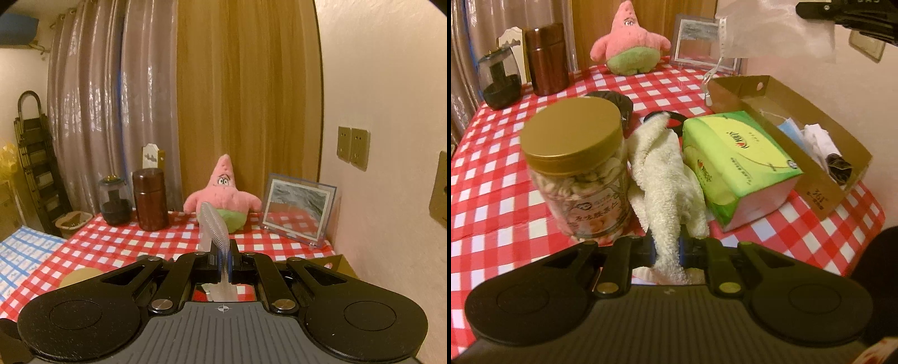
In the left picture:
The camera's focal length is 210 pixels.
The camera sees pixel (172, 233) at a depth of 66 cm.
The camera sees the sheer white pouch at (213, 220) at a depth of 14 cm.
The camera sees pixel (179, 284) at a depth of 7 cm.
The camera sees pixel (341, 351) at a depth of 3 cm.
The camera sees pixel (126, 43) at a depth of 128 cm.
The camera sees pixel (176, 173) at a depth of 152 cm.
